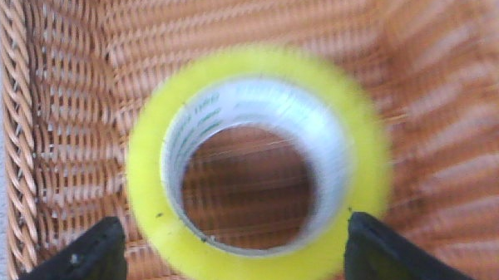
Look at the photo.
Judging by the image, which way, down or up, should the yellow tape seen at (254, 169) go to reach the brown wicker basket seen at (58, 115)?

Up

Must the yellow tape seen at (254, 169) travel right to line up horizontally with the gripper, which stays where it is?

Nope

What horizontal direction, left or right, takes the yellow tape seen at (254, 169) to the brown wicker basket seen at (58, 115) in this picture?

Left

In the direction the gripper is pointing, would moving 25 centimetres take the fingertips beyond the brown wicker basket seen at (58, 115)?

Yep

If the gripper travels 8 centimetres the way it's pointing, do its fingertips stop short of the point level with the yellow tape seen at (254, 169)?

Yep

